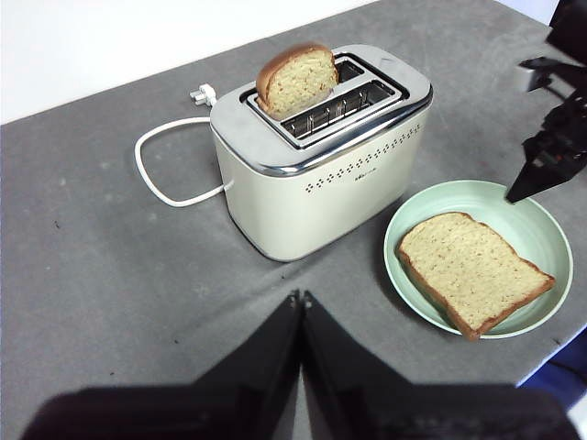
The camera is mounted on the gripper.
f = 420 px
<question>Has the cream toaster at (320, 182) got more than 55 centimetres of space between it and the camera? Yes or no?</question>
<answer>No</answer>
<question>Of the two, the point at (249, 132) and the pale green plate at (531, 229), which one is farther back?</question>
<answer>The pale green plate at (531, 229) is further.</answer>
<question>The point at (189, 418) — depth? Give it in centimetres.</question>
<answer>The camera is 5.2 centimetres from the point at (189, 418).</answer>
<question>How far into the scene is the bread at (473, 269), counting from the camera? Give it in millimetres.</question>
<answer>Close to 483 millimetres.</answer>
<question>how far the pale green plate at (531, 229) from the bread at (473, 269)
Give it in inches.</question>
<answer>It's about 4.1 inches.</answer>
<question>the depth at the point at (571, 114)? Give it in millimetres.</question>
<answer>Roughly 399 millimetres.</answer>
